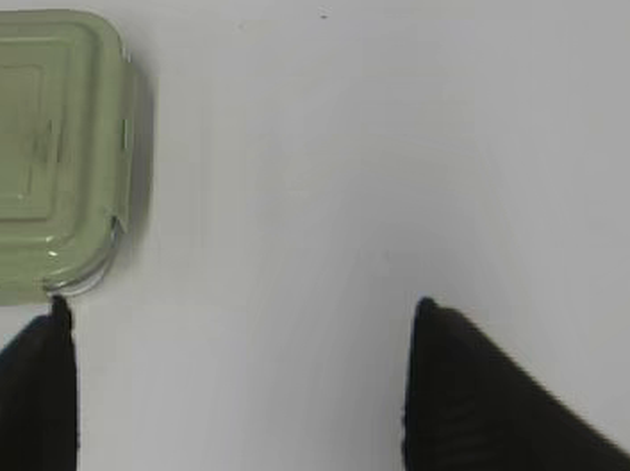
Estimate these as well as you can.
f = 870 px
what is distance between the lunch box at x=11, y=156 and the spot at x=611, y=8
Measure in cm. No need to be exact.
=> Close to 33 centimetres.
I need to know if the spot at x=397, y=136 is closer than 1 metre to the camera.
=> Yes
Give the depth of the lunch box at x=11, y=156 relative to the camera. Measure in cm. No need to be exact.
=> That's 37 centimetres.
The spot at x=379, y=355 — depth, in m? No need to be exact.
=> 0.40 metres.
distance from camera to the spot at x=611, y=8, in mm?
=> I'd say 493 millimetres.
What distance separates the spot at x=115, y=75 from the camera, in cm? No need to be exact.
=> Around 40 centimetres.
